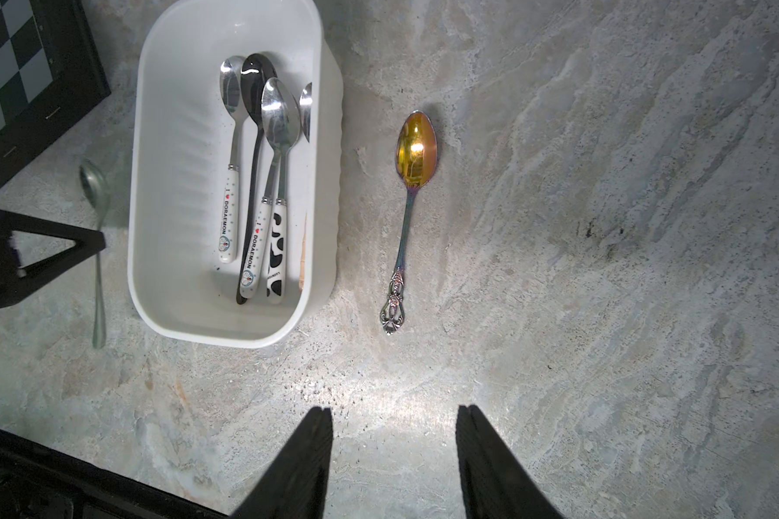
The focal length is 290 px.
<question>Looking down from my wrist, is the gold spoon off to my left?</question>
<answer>No</answer>
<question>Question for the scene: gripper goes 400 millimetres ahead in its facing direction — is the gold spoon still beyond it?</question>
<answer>No</answer>
